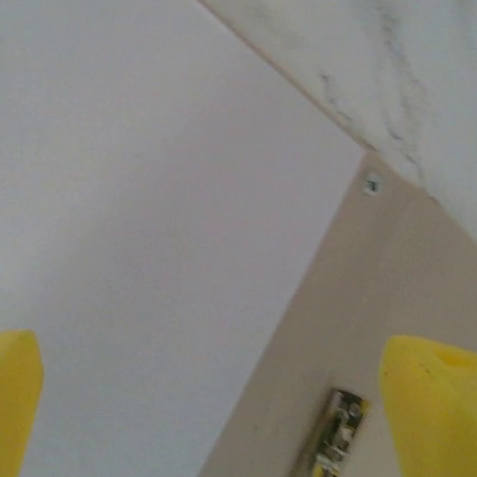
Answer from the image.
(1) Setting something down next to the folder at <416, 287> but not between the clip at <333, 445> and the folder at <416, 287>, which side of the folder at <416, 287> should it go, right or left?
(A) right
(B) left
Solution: A
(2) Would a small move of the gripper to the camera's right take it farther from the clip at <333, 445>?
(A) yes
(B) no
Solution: B
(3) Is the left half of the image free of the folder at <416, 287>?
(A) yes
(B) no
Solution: A
